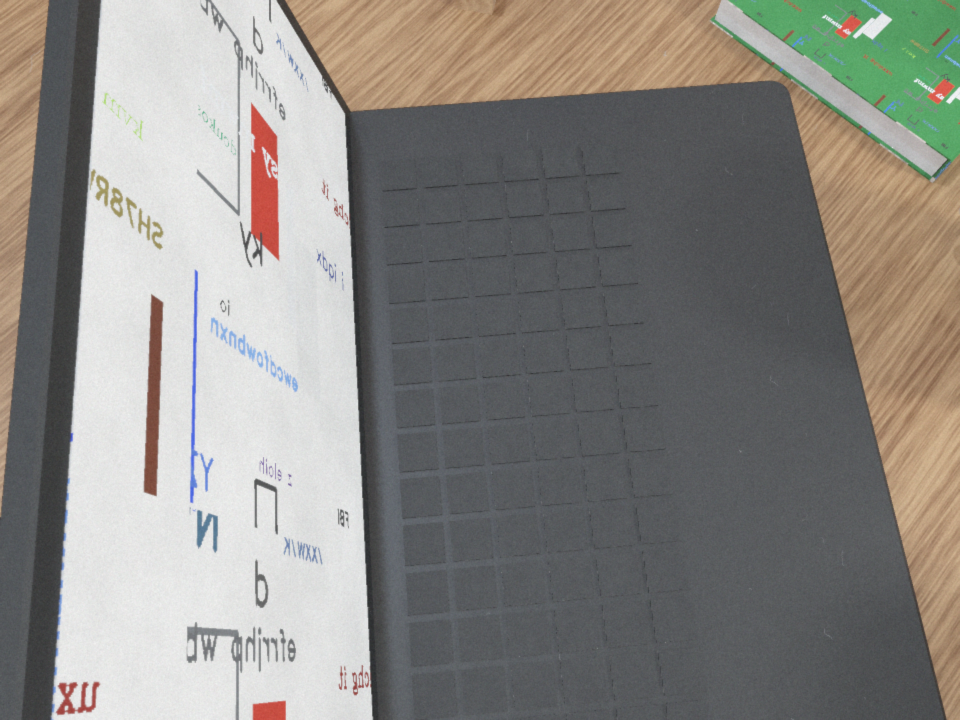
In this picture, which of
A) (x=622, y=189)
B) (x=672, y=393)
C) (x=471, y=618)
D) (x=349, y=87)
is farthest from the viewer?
(x=349, y=87)

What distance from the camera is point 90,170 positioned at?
200 mm

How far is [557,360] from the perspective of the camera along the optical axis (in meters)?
0.380

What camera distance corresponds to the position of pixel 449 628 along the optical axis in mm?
343

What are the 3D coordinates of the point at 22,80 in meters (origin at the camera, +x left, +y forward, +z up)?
(0.230, 0.444, 0.141)

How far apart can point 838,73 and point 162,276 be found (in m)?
0.343

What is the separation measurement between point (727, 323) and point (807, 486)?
77 millimetres

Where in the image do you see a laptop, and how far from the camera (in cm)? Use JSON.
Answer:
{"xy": [431, 402], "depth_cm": 37.4}

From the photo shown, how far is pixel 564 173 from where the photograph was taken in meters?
0.412

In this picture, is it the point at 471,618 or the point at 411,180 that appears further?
the point at 411,180

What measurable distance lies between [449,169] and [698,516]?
0.192 m

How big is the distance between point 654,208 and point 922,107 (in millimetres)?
139

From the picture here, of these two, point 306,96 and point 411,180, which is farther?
point 411,180

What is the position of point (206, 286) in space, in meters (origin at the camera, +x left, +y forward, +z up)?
(0.076, 0.247, 0.021)

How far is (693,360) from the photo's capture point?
38.2 centimetres

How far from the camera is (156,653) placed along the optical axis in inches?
7.70

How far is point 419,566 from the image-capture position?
1.153 ft

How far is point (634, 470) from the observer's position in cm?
36.4
